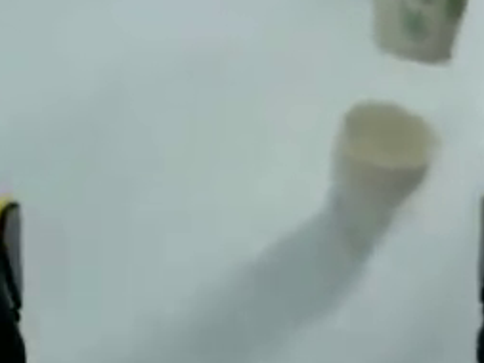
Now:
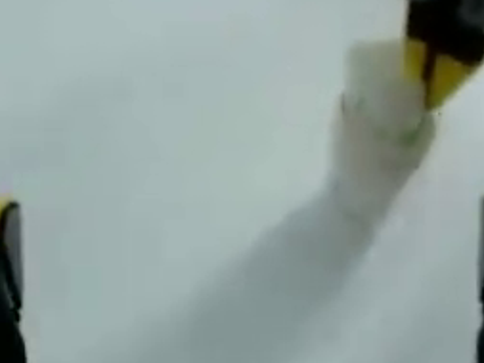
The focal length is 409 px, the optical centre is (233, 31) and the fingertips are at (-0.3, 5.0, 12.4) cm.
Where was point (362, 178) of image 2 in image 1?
[365, 195]
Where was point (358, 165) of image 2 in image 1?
[361, 182]
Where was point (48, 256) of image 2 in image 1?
[47, 264]
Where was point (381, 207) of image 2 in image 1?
[383, 224]
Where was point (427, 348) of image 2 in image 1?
[428, 357]
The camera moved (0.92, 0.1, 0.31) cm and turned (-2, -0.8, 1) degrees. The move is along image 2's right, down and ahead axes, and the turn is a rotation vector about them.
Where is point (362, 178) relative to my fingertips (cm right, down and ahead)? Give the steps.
Same point in image 1: (365, 195)
Lens distortion: too large to triangulate
Depth ≈ 25.7 cm
Right of the camera ≈ 8.8 cm
Down from the camera ≈ 10.0 cm
From the fingertips = (right, down, depth) - fingertips = (8.8, 10.0, 25.7) - (-0.3, 5.0, 12.4) = (9.1, 5.0, 13.3) cm
Between the fingers? no
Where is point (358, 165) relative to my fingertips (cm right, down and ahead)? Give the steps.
Same point in image 1: (361, 182)
Lens distortion: too large to triangulate
Depth ≈ 25.2 cm
Right of the camera ≈ 8.3 cm
Down from the camera ≈ 8.9 cm
From the fingertips = (right, down, depth) - fingertips = (8.3, 8.9, 25.2) - (-0.3, 5.0, 12.4) = (8.6, 3.9, 12.8) cm
Between the fingers? no
